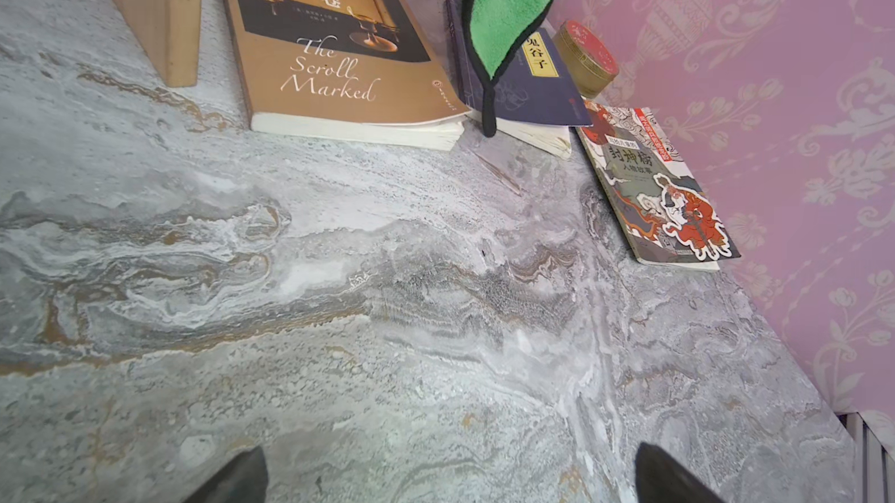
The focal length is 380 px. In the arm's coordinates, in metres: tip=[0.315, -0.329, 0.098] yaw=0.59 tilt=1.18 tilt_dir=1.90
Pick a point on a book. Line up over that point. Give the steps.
Book: pixel (343, 75)
Where the gripper would land: (340, 499)
Gap right in the picture ≈ -0.042 m
Gap up in the picture ≈ 0.228 m
Picture right, in the arm's axes = (cos(yaw), sin(yaw)) = (cos(0.59), sin(0.59)) = (0.831, 0.556)
Picture up, in the arm's axes = (-sin(yaw), cos(yaw)) = (-0.556, 0.831)
Move = gap right × picture right + gap up × picture up = -0.042 × (0.831, 0.556) + 0.228 × (-0.556, 0.831) = (-0.162, 0.166) m
New position = tip + move = (0.315, -0.329) + (-0.162, 0.166) = (0.153, -0.163) m
Distance to move = √((-0.162)² + 0.166²) = 0.232 m
Already lined up (within 0.02 m)? 0.232 ≥ 0.02, so no
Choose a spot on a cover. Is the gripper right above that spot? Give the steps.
Cover: pixel (672, 225)
Where the gripper would land: (340, 499)
Gap right in the picture ≈ 0.331 m
Gap up in the picture ≈ 0.259 m
Picture right, in the arm's axes = (cos(yaw), sin(yaw)) = (cos(0.59), sin(0.59)) = (0.831, 0.556)
Picture up, in the arm's axes = (-sin(yaw), cos(yaw)) = (-0.556, 0.831)
Move = gap right × picture right + gap up × picture up = 0.331 × (0.831, 0.556) + 0.259 × (-0.556, 0.831) = (0.131, 0.399) m
New position = tip + move = (0.315, -0.329) + (0.131, 0.399) = (0.446, 0.070) m
Distance to move = √(0.131² + 0.399²) = 0.420 m
Lined up (within 0.02 m)? 0.420 ≥ 0.02, so no
